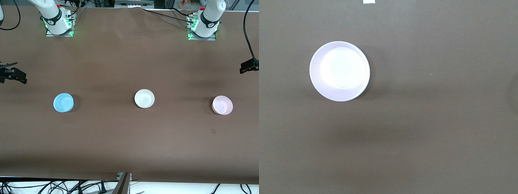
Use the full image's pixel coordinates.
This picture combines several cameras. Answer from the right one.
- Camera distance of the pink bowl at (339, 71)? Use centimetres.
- I'd estimate 53.6 centimetres.
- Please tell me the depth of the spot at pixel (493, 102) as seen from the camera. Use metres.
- The depth is 0.569 metres.
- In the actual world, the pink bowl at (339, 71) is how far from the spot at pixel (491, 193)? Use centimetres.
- ~47.7 centimetres
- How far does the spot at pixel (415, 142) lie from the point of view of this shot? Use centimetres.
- Estimated at 58.2 centimetres.
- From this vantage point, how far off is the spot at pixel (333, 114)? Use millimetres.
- Looks like 558 millimetres.
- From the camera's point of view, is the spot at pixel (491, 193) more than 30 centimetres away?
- Yep.
